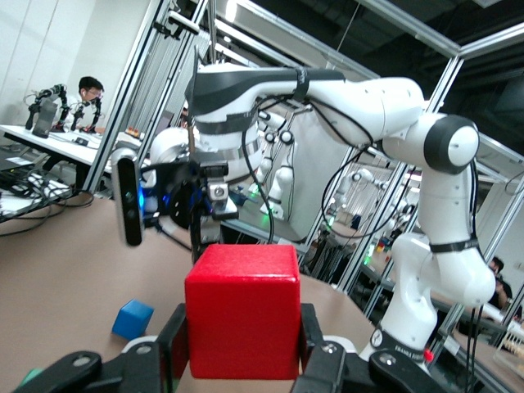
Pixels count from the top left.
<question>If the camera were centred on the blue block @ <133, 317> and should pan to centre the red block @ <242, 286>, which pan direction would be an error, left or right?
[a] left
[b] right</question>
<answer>a</answer>
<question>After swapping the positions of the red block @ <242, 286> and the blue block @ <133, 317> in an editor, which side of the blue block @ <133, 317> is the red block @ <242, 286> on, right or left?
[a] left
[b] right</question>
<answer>a</answer>
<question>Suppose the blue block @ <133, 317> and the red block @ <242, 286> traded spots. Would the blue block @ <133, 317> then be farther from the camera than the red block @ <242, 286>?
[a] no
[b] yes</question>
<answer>a</answer>
